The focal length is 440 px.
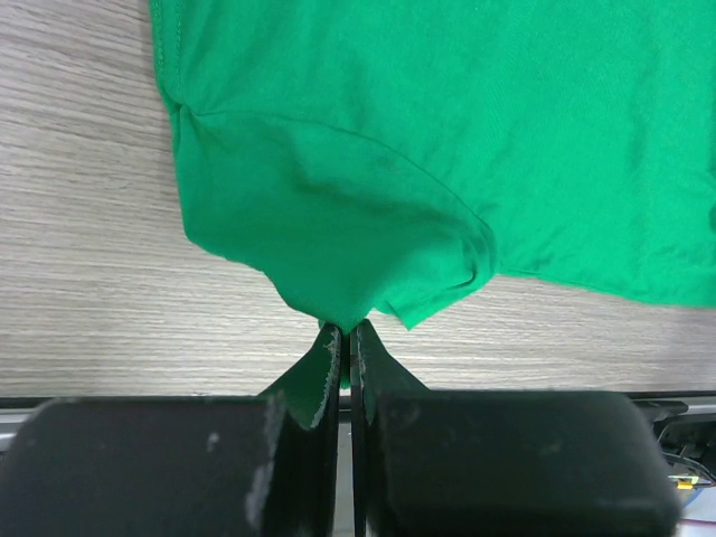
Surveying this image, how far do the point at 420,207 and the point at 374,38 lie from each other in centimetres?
8.7

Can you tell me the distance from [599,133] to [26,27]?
293mm

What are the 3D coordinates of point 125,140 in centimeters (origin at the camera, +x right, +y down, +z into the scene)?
(-10.0, -5.6, 18.7)

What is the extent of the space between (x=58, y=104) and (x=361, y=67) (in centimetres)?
13.0

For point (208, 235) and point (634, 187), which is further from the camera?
point (634, 187)

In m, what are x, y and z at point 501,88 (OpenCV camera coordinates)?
(0.077, -0.099, 0.236)

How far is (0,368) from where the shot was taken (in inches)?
8.00

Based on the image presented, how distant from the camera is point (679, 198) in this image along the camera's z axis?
1.032 ft

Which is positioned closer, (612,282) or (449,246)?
(449,246)

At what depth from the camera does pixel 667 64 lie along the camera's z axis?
0.877 ft

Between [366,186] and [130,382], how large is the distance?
6.28 inches

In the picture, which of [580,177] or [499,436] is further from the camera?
[580,177]

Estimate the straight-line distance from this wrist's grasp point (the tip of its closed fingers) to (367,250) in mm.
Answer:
81

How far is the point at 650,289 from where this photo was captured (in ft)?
1.120

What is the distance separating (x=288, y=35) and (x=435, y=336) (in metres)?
0.193

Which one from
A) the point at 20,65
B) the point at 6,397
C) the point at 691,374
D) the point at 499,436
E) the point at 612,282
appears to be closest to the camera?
the point at 499,436

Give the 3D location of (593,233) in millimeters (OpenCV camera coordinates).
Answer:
(160, -26, 298)

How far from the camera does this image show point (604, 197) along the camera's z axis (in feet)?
0.950

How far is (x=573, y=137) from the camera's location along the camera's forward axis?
26.4 centimetres

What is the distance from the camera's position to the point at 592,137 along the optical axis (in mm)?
268

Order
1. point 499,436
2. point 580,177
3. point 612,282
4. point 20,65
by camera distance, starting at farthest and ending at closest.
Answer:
point 612,282
point 580,177
point 20,65
point 499,436

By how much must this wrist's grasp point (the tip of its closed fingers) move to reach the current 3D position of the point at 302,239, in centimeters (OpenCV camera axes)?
(-2.4, -3.3, 6.5)

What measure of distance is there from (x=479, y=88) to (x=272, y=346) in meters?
0.180

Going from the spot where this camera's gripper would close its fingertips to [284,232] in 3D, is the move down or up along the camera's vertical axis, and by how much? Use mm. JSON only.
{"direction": "up", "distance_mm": 37}

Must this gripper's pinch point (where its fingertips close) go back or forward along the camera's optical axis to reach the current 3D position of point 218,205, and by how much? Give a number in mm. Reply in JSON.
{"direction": "forward", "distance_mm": 55}

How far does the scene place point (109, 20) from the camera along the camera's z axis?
17.0 cm

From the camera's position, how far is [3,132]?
172mm
